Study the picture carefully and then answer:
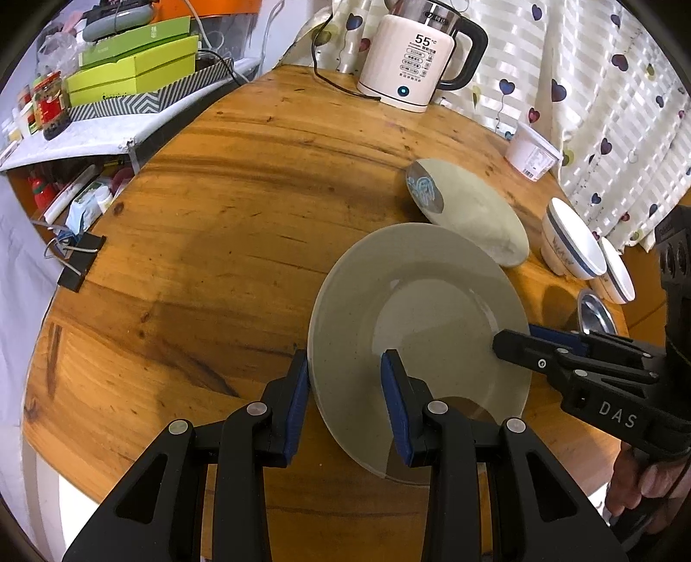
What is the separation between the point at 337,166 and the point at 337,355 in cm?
19.2

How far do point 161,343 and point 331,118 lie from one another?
1.065 feet

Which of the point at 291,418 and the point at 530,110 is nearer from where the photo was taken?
the point at 291,418

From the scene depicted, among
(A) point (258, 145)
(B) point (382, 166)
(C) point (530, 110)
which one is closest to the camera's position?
(A) point (258, 145)

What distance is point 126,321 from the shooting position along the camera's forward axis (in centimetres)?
12.4

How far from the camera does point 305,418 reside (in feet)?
0.417

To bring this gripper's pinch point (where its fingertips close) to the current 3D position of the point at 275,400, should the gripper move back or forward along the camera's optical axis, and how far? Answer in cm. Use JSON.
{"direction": "back", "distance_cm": 4.7}

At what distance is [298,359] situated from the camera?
11.0cm

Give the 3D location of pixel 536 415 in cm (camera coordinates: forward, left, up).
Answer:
(15.5, -15.6, -10.2)

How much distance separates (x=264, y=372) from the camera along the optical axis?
13.4 cm

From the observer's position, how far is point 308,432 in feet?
0.406

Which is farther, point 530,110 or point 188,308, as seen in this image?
point 530,110

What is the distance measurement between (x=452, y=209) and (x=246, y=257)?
195 millimetres

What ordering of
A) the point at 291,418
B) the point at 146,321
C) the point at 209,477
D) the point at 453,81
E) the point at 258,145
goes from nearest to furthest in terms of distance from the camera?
the point at 291,418 < the point at 209,477 < the point at 146,321 < the point at 258,145 < the point at 453,81

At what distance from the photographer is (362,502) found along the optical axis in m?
0.109

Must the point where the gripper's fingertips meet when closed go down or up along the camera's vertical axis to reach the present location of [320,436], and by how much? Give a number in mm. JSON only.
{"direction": "down", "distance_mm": 42}

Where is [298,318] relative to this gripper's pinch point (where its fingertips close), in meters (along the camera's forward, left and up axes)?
(0.024, 0.027, 0.018)

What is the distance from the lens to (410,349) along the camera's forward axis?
0.458 ft

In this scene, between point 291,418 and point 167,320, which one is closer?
point 291,418

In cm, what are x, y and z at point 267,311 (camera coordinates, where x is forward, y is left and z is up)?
(15.2, 4.5, -1.3)

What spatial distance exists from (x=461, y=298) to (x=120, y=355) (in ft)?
0.711

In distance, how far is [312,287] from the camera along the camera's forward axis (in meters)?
0.168

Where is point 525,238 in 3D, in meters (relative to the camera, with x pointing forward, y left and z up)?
(0.235, -0.197, 0.055)

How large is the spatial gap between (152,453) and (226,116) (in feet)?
1.135

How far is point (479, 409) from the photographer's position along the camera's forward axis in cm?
13.1

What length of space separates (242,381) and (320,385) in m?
0.049

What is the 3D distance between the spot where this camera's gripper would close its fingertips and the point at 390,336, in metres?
0.028
